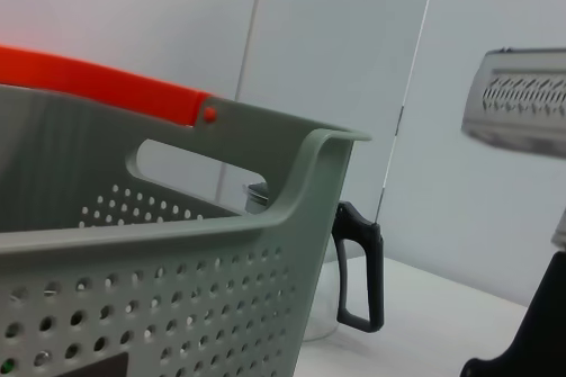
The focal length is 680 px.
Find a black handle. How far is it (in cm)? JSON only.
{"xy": [352, 226], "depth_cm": 56.7}
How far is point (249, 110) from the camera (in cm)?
39.4
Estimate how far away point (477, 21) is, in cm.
90.0
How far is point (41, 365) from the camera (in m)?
0.20
